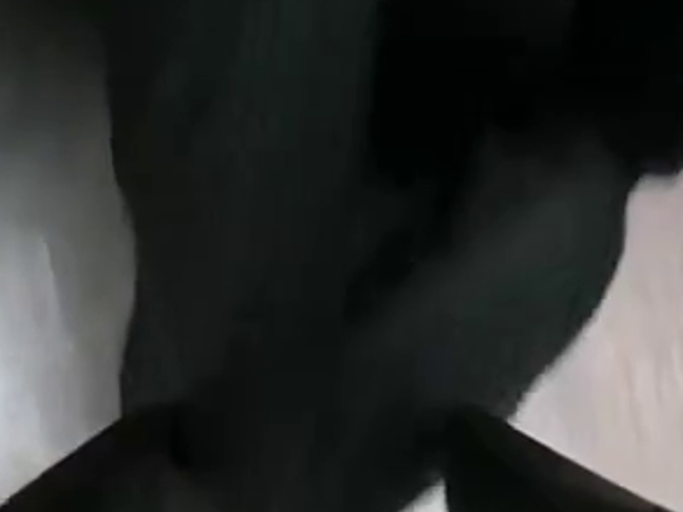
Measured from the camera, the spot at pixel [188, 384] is 10.6 cm away.
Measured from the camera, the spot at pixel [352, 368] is 10.5 cm away.
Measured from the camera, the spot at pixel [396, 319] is 10.4 cm away.
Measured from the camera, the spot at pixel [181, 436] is 10.9 cm away.
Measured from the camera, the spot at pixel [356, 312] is 10.1 cm away.
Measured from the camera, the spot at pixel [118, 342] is 13.9 cm away.
